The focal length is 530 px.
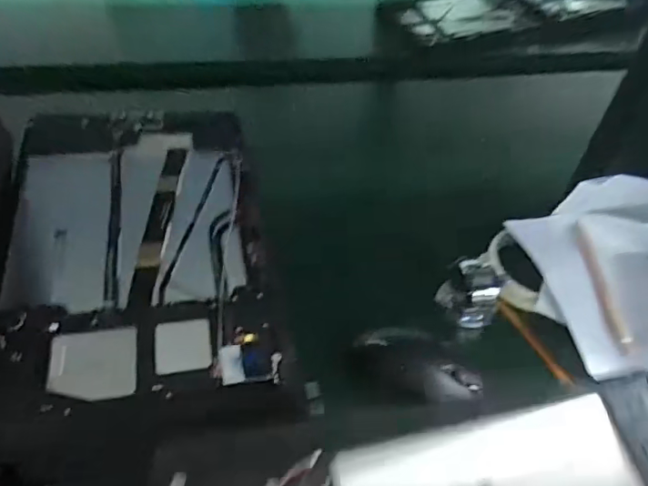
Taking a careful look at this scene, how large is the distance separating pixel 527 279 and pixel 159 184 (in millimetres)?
331

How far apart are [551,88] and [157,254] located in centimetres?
42.4

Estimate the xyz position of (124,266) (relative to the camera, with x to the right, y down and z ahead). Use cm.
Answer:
(-11.8, 1.4, 32.1)

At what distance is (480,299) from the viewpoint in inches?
18.12

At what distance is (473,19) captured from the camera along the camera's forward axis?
3.095 ft

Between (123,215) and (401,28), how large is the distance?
64.0 centimetres

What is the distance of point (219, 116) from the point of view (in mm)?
420

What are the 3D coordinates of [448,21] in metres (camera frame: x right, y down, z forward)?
(0.218, -0.388, 0.939)

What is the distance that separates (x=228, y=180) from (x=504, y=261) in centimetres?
27.6

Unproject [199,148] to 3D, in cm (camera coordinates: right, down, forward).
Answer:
(-9.1, -6.9, 40.0)

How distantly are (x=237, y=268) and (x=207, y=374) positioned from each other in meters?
0.07

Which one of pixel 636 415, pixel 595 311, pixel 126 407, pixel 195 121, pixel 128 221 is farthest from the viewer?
pixel 595 311

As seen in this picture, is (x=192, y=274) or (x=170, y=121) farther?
(x=170, y=121)

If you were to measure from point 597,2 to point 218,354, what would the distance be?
1.01 metres

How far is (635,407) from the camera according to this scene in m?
0.24

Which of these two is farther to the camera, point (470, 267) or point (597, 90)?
point (597, 90)

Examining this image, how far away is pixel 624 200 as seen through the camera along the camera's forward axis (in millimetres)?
493

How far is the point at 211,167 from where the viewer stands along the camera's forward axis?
0.39 m

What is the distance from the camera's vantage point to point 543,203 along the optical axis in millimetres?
569

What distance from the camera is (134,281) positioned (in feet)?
1.04

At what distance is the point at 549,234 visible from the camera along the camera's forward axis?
1.671 ft

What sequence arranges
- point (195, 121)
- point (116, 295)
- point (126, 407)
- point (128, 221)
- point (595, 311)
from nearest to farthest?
1. point (126, 407)
2. point (116, 295)
3. point (128, 221)
4. point (195, 121)
5. point (595, 311)
